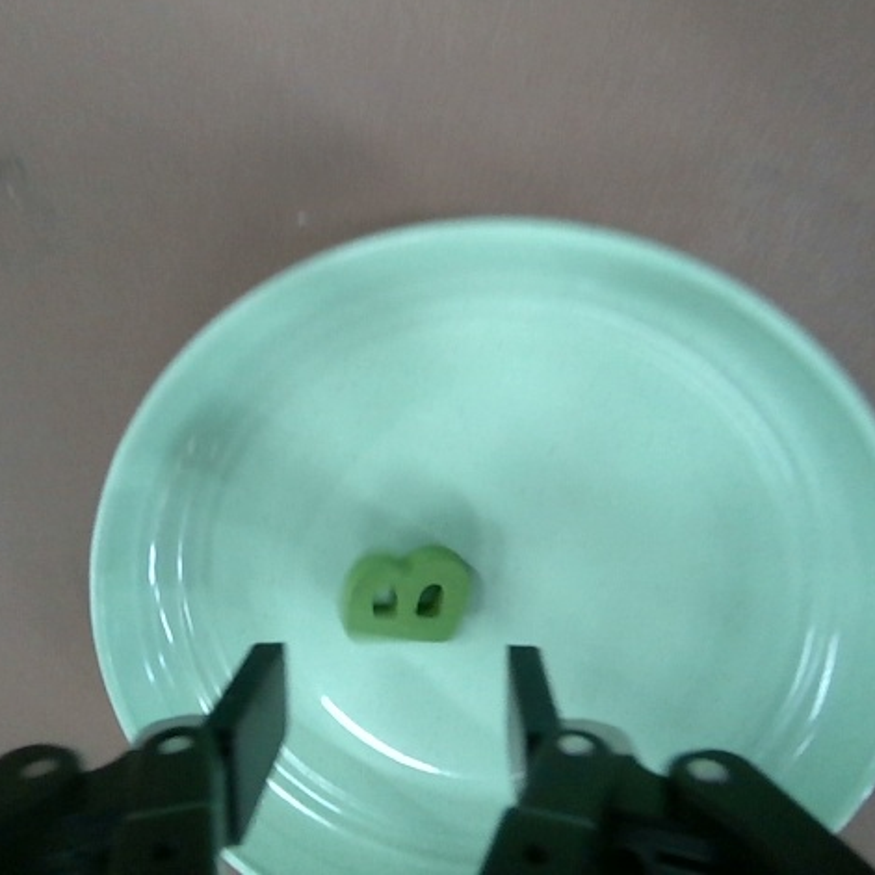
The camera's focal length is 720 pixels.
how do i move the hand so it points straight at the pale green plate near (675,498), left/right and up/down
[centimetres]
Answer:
Right: 6.9 cm / up: 4.5 cm.
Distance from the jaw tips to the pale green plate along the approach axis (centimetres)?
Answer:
2.0 cm.
